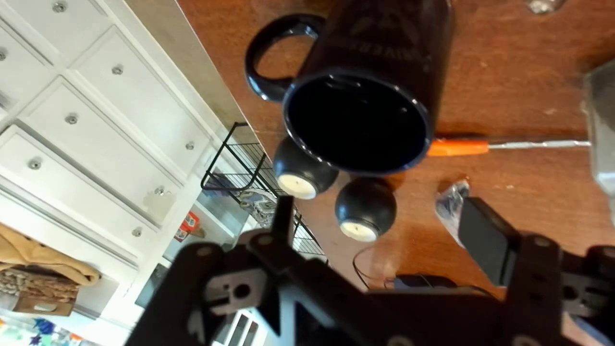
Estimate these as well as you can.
Say which is nearer to the lens: the spot at (157, 120) or the spot at (517, 311). Answer in a sentence.

I'd say the spot at (517, 311).

What is the depth value of the spot at (129, 213)? Answer in a sentence.

Its depth is about 54.3 inches.

Given the spot at (288, 217) and the spot at (10, 168), return the one farther from the camera. Answer in a sentence.

I think the spot at (10, 168).

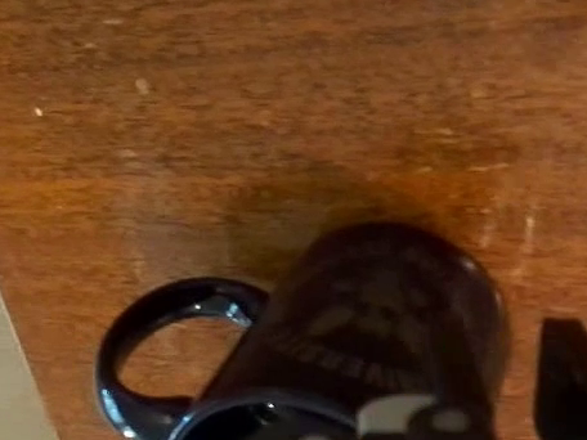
What is the depth value of the spot at (555, 301)? Answer in a sentence.

Its depth is about 11.7 inches.

Given the spot at (31, 3) and the spot at (411, 425), return the one farther from the camera. Answer in a sentence.

I think the spot at (31, 3).

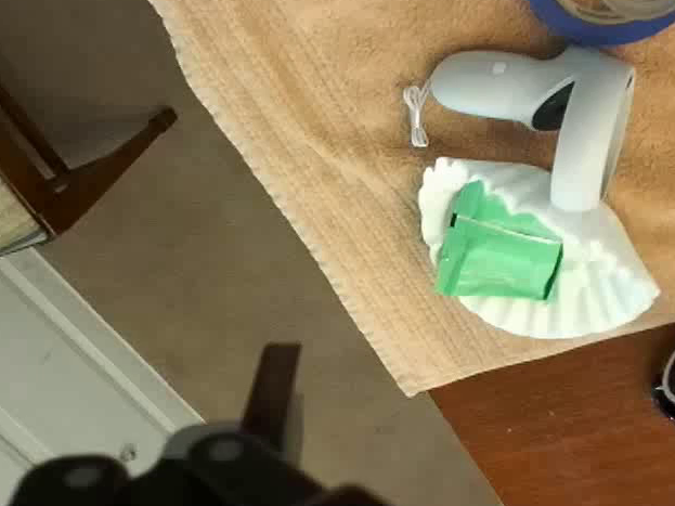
What is the depth value of the spot at (320, 469)? Answer in a sentence.

Its depth is about 76.6 inches.

Given the spot at (295, 242) and the spot at (464, 153), return the one farther from the camera. Answer in a sentence.

I think the spot at (295, 242).

